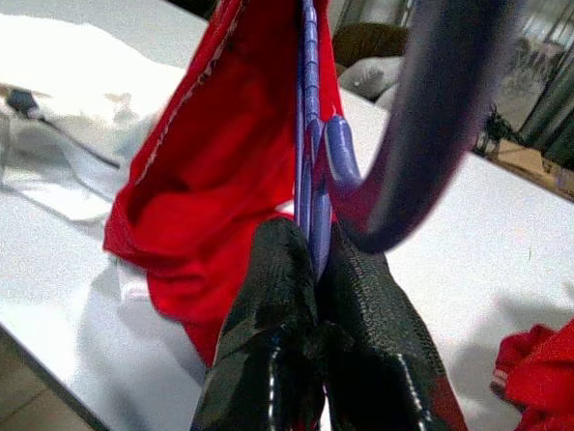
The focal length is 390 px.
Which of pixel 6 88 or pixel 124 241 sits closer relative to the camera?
pixel 124 241

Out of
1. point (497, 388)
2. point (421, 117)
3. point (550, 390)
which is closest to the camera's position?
point (421, 117)

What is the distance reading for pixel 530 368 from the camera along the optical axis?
0.229 m

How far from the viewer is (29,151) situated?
12.61 inches

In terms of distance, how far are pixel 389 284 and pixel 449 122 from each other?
1.12 inches

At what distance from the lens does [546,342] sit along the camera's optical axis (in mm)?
239

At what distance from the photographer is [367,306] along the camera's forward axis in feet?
0.209

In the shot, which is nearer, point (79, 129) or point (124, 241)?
point (124, 241)

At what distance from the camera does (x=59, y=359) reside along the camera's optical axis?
0.733 ft

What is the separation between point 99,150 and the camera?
32.7 centimetres

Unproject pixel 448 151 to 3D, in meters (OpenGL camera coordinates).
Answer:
(0.026, 0.010, -0.063)

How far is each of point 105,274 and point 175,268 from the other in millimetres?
60

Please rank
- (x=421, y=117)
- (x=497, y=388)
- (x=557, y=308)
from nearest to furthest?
(x=421, y=117) < (x=497, y=388) < (x=557, y=308)

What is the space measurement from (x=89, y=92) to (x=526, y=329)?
48.4 centimetres

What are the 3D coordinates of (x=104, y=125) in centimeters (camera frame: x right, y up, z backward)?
(-16.6, 8.2, -35.3)

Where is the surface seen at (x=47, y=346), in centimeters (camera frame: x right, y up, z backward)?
(-13.9, -7.6, -22.7)

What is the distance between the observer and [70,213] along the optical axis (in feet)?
0.954

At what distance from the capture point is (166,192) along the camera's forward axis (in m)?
0.237

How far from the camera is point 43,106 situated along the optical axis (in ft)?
1.157

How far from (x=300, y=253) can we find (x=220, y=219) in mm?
170

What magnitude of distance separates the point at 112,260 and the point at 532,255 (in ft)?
1.544

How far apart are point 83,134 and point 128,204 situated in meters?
0.140

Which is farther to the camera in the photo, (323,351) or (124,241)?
(124,241)
